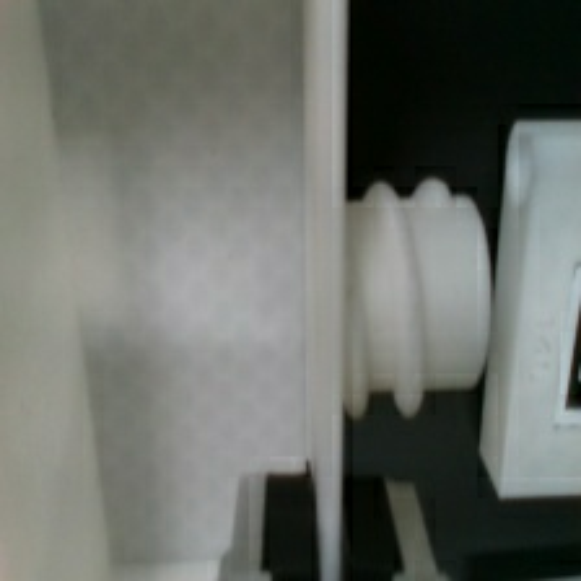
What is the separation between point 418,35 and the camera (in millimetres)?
95

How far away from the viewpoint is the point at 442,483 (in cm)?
12.1

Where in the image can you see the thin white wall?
(325,234)

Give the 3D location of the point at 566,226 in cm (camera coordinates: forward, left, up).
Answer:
(9.4, -6.2, 0.8)

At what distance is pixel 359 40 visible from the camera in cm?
9.5

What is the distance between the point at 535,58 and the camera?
0.319 ft

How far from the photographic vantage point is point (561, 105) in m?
0.100

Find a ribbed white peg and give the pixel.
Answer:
(416,294)

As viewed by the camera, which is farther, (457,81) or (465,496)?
(465,496)

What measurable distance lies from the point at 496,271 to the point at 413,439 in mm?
35

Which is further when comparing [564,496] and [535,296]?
[564,496]

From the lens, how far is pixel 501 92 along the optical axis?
0.099 metres

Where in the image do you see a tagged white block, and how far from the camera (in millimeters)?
(538,307), 97 millimeters

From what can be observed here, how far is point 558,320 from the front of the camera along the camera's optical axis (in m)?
0.098

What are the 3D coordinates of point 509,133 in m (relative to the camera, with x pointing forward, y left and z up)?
(0.101, -0.053, 0.021)

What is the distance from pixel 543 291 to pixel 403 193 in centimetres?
3.5

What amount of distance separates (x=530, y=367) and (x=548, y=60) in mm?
41

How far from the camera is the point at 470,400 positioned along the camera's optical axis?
0.380ft
